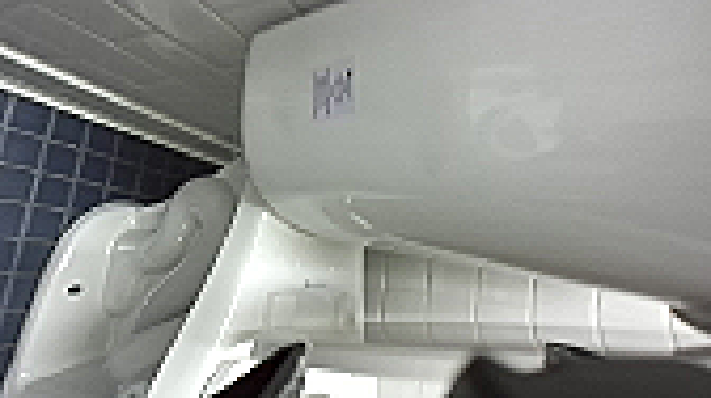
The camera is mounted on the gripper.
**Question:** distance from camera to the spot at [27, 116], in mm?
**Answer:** Estimated at 570 millimeters.

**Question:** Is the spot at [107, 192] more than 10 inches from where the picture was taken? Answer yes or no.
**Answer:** Yes

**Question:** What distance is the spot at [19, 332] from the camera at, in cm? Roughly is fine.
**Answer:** 57 centimeters from the camera.

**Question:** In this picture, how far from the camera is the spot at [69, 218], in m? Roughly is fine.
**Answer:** Its depth is about 0.62 meters.

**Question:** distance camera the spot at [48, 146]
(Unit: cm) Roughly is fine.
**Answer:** 60 centimeters, roughly.

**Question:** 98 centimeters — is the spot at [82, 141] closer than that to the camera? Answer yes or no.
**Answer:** Yes

